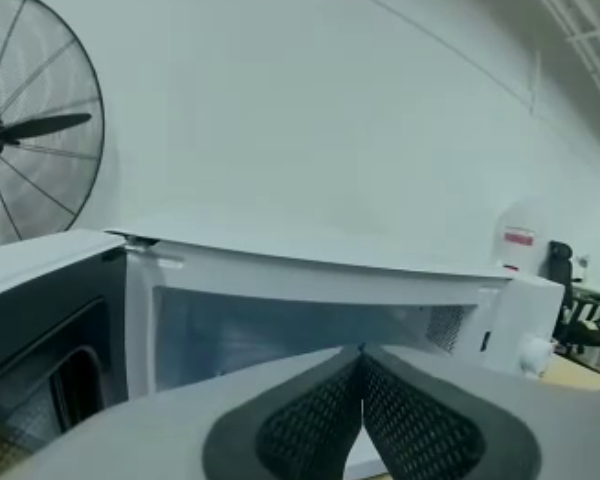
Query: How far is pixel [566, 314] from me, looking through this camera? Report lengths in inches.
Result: 67.4
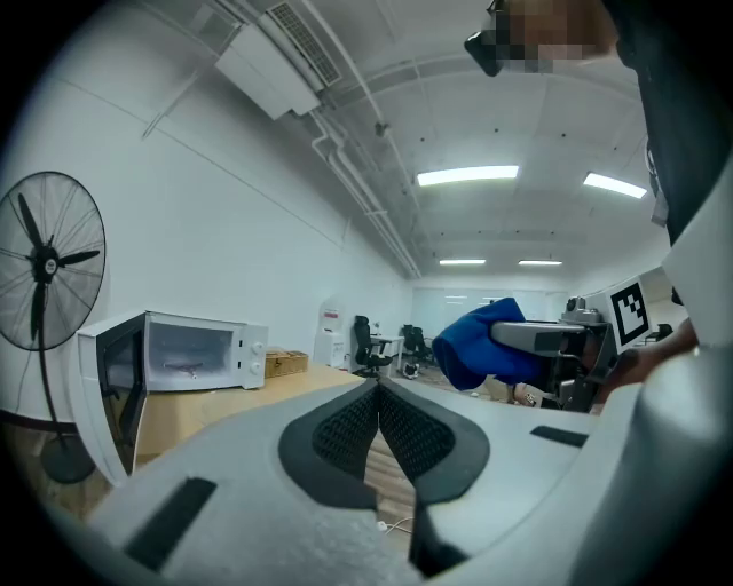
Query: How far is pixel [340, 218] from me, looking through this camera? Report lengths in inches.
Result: 101.1
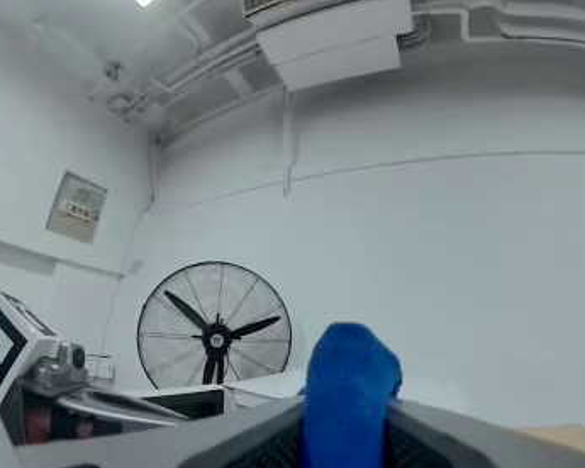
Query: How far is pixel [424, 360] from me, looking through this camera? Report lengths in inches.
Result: 40.5
